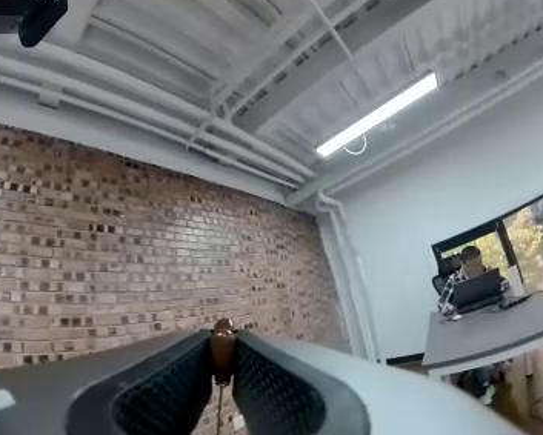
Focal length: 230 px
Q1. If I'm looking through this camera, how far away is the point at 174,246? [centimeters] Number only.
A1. 153.4

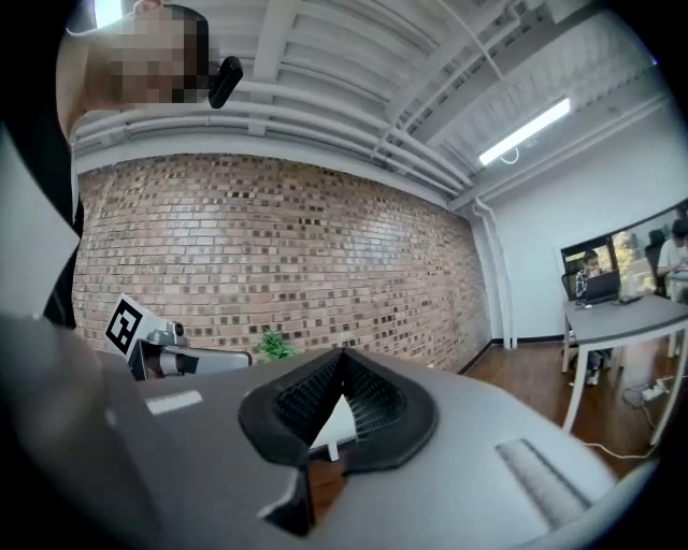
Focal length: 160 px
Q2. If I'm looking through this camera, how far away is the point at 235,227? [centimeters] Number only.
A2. 93.3

